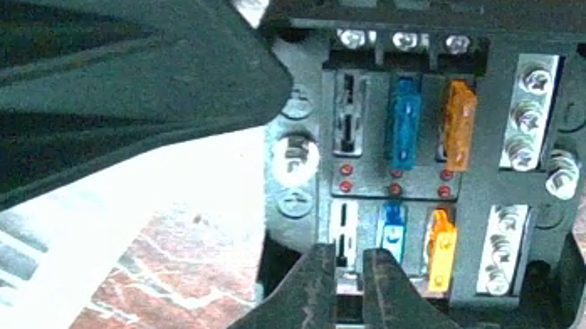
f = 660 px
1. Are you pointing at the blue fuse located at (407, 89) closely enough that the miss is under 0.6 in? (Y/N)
N.
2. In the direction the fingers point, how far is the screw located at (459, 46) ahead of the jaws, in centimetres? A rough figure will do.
4 cm.
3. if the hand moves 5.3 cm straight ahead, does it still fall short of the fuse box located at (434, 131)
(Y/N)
N.
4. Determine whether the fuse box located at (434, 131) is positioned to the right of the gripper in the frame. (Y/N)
Y.
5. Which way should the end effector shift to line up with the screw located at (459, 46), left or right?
Right.
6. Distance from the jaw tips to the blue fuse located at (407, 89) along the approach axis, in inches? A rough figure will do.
1 in.
